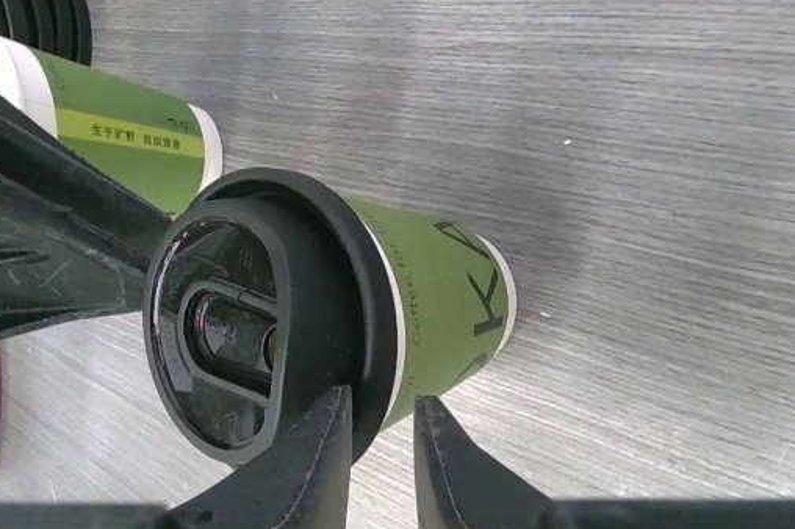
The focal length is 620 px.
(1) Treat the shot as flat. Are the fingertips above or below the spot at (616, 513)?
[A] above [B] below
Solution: [A] above
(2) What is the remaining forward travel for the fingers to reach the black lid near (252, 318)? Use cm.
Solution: 2.5 centimeters.
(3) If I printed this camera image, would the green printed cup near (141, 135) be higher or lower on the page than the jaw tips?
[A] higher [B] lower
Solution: [A] higher
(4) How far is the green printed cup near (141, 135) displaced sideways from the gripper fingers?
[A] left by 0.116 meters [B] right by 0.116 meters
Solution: [A] left by 0.116 meters
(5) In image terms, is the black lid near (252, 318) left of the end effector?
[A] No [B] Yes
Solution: [B] Yes
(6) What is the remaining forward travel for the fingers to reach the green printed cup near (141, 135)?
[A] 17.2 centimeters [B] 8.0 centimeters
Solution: [A] 17.2 centimeters
